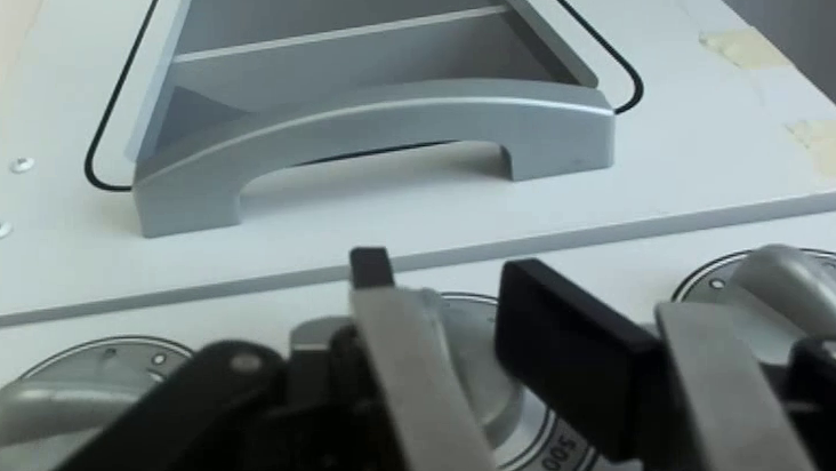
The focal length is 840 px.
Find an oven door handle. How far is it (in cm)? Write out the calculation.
Position in the image: (375, 127)
Endpoints: (133, 182), (611, 109)
Size in the image = √((611 − 133)² + (182 − 109)²) = 484 px
True size ≈ 12.0 cm
Depth = focal length × true size ÷ size in the image = 840 × 12.0 ÷ 484 = 20.8 cm
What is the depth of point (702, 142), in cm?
21.7
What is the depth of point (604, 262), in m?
0.192
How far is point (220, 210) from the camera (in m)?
0.216
